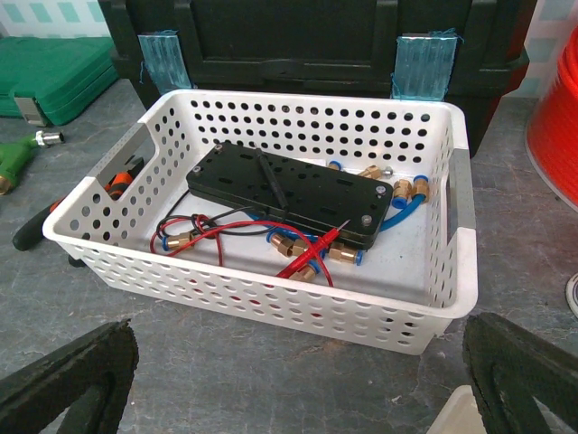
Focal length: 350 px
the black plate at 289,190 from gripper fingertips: 238 mm.
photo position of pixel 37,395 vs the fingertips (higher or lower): Lower.
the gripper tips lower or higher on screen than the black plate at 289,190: Lower.
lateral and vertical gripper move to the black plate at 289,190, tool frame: Left 3 mm, down 54 mm.
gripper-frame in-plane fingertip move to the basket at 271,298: Left 13 mm, down 79 mm.
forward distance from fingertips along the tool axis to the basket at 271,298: 110 mm.
